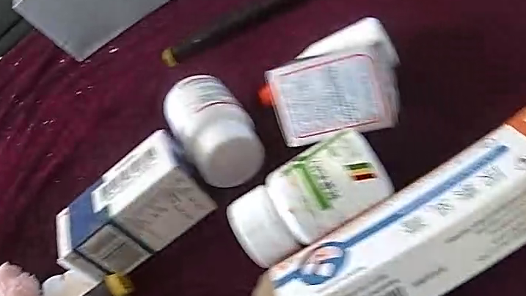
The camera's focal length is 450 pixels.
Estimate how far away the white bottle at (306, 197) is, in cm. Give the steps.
True size: about 6.2 cm
Opposite edges: (237, 240), (375, 156)
Size in pixels = sqrt((375 - 237)^2 + (240 - 156)^2) = 162 px
Distance = focal length * true size / size in pixels = 450 * 6.2 / 162 = 17.2 cm
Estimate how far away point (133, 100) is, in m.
0.326
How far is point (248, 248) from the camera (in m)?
0.178
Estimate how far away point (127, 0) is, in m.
0.379
